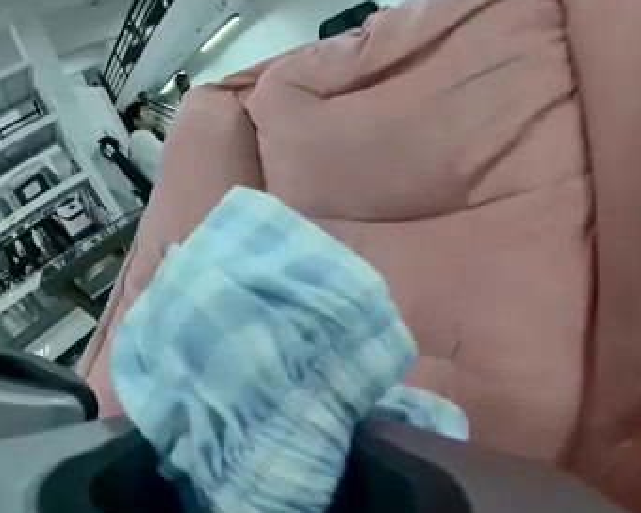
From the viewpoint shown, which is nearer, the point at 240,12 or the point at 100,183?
the point at 100,183

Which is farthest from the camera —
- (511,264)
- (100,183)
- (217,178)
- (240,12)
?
(240,12)

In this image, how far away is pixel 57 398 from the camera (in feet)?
0.27

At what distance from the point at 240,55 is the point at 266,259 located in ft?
17.14

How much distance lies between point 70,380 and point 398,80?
13.22 inches

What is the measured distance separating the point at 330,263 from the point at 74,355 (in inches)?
89.26

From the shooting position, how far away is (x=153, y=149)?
5.922ft

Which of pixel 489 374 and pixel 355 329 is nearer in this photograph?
pixel 355 329

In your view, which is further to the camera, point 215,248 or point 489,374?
point 489,374

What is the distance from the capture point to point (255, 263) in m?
0.08

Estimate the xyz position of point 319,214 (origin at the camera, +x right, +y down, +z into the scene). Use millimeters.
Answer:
(0, -50, 337)

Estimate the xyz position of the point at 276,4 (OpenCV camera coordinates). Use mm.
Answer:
(-447, -3623, 3321)

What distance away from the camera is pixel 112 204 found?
1603mm

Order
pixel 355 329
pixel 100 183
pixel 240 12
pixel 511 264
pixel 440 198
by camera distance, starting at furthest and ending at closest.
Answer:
pixel 240 12, pixel 100 183, pixel 440 198, pixel 511 264, pixel 355 329

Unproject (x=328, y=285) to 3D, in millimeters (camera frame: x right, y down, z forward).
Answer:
(3, 8, 83)

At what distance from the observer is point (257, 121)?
1.161ft

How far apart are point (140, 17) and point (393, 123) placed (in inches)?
229.53

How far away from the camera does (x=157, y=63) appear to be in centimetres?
397.0

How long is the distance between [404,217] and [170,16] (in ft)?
17.49

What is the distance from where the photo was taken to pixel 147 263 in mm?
316

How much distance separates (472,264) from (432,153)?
0.345 ft

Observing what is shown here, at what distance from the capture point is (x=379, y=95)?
10.30 inches

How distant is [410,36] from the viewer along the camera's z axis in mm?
232
